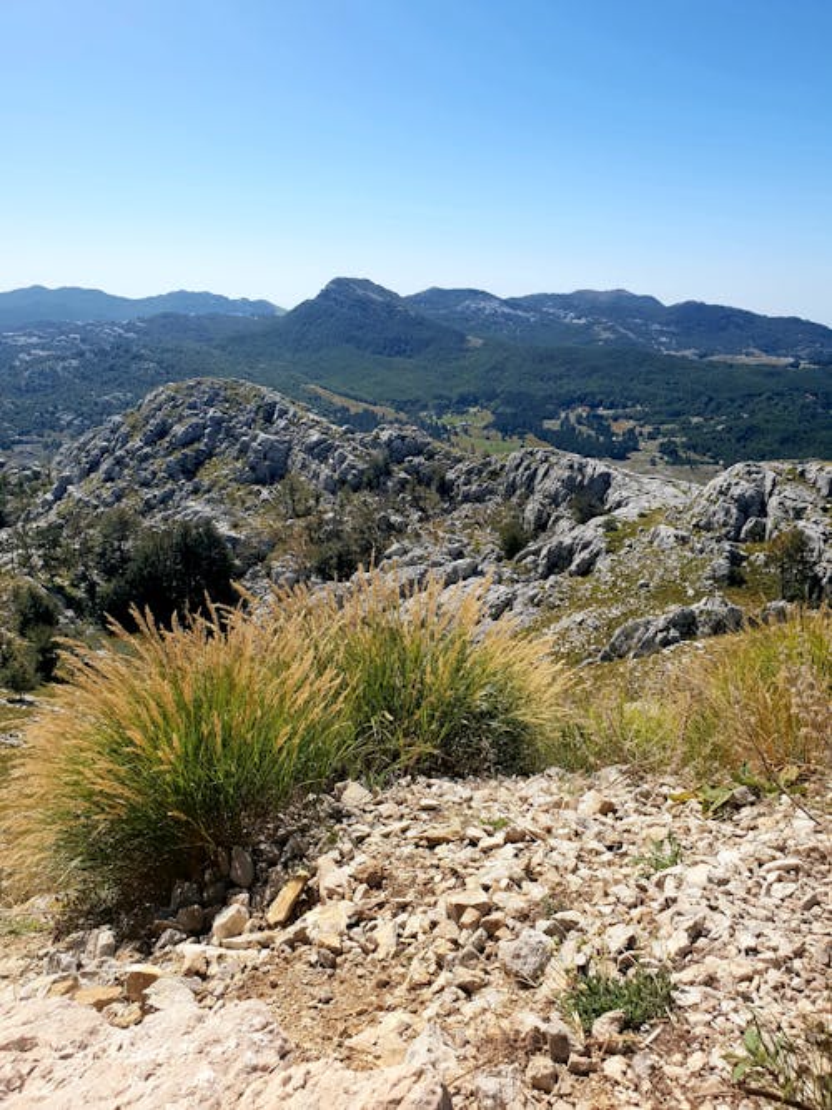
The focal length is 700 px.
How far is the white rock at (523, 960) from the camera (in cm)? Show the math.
Opposite edges: (537, 930), (514, 978)
Actual size ≈ 21.6 cm
Size in pixels = √((537 - 514)² + (978 - 930)²) = 53 px
Depth = focal length × actual size / size in pixels = 700 × 21.6 / 53 = 285.3 cm
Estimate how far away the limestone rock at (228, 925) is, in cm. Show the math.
Opposite edges: (210, 934), (249, 912)
Actual size ≈ 22.3 cm
Size in pixels = √((249 - 210)² + (934 - 912)²) = 45 px
Depth = focal length × actual size / size in pixels = 700 × 22.3 / 45 = 346.9 cm
